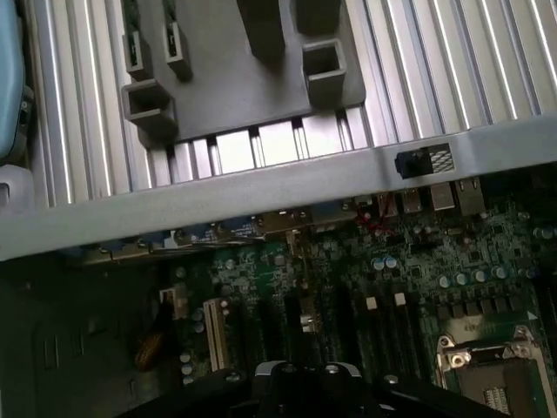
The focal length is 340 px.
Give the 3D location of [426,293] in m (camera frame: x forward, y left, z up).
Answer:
(0.258, -0.112, -0.061)

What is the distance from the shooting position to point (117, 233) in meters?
0.129

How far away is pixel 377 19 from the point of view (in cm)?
30.8

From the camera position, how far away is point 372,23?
308 millimetres

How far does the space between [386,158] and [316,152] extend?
17.9 centimetres

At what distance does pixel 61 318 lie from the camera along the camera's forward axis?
16.7 centimetres

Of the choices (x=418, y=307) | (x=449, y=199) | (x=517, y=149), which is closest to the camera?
(x=517, y=149)

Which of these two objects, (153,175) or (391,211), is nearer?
(391,211)

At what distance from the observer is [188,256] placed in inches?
10.99

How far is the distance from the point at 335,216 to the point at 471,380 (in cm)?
18.6

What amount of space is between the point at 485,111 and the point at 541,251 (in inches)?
4.86

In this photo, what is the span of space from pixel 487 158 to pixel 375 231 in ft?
0.493

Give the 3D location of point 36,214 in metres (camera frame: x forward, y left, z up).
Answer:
(0.132, 0.094, -0.001)

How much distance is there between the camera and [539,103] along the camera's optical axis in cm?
28.7

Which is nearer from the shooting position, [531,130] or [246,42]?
[531,130]

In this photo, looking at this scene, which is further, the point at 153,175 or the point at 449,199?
the point at 153,175

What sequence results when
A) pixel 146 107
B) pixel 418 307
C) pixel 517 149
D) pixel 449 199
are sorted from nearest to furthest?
pixel 517 149 < pixel 449 199 < pixel 418 307 < pixel 146 107

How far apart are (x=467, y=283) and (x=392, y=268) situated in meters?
0.056

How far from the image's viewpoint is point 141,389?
22.7 centimetres

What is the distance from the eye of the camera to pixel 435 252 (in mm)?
260

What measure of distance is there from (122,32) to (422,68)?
0.285 m

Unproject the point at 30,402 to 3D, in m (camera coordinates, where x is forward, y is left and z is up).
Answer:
(0.144, 0.105, -0.081)

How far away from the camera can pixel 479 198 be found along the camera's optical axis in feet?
0.765
